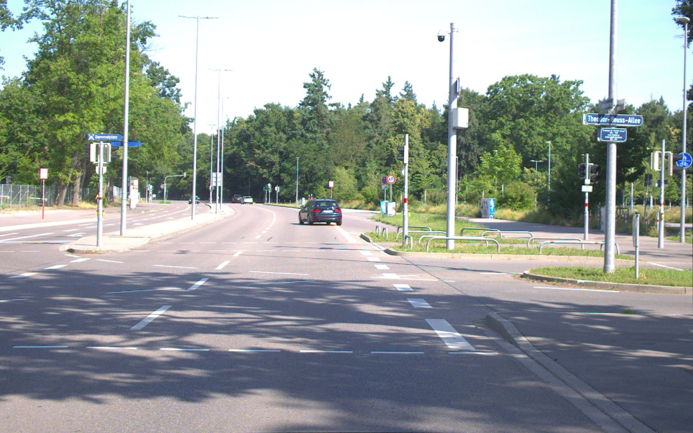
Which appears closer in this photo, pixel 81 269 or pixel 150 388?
pixel 150 388

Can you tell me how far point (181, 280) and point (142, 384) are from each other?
12178 mm

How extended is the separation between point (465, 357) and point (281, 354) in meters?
1.76

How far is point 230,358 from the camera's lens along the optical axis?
1143 cm

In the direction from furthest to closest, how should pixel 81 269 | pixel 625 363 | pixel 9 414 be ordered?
pixel 81 269 > pixel 625 363 > pixel 9 414

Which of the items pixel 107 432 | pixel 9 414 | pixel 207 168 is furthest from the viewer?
pixel 207 168

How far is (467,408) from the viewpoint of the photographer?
8.98m

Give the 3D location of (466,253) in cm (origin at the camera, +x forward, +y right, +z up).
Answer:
(3159, 314, -105)

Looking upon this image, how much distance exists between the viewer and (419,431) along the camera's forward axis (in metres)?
8.00

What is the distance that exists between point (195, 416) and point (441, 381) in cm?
248

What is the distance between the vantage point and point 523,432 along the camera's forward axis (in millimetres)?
8094

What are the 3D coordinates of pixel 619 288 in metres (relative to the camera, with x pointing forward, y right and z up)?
(21.50, 4.79, -1.32)

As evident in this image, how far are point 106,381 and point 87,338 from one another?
3.02 m

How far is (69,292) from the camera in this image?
1928cm

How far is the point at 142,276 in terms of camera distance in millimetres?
22918

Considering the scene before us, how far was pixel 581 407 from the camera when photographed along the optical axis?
9.01 metres

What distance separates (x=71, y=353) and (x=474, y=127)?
74.0 ft

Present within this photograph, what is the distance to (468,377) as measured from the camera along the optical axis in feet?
34.3

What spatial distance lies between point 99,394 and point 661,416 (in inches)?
163

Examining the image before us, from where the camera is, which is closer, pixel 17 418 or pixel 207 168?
pixel 17 418

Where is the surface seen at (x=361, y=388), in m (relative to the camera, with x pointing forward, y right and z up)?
(9.79, 0.14, -1.39)

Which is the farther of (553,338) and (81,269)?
(81,269)

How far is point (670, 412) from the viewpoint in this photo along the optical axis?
8788 millimetres
